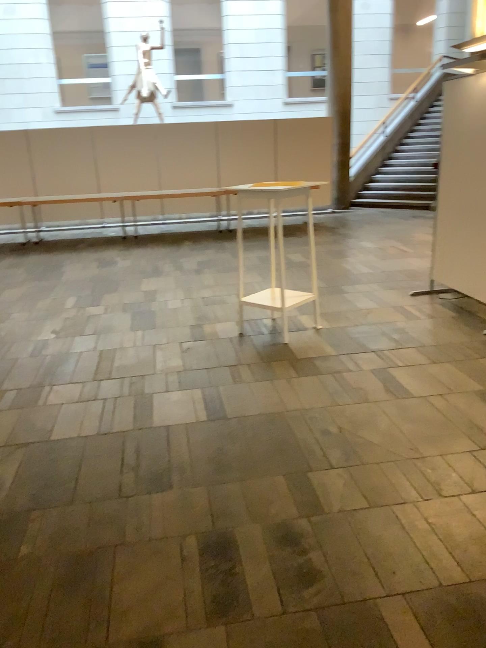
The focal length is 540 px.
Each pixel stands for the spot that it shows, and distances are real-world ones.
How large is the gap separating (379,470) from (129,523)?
116cm

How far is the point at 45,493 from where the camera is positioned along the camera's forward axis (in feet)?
8.11

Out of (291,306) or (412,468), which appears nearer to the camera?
(412,468)

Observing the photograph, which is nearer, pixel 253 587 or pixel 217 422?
pixel 253 587

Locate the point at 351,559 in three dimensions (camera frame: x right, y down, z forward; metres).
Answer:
(0.40, 0.88, 2.01)

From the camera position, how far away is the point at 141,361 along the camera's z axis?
13.0ft

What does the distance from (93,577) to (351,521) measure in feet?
3.36

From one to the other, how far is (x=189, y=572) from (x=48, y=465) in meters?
1.07

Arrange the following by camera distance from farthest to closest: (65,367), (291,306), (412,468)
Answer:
(291,306) > (65,367) > (412,468)

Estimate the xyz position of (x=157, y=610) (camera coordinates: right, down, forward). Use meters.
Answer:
(-0.29, 0.97, 1.83)

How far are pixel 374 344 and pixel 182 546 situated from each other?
242 centimetres

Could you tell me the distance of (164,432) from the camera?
9.69 feet

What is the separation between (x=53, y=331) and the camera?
4.70 metres

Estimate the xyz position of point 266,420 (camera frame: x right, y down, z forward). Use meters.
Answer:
(0.12, 0.55, 3.03)

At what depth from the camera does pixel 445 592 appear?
1.85 meters

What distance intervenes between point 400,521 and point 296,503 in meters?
0.43

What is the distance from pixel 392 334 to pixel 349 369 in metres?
0.78

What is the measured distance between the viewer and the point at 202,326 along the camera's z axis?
4.66 metres

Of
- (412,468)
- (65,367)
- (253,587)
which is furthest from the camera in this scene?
(65,367)

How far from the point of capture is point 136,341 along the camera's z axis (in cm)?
439

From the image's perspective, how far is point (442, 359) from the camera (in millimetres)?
3738

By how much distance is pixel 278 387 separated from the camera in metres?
3.44
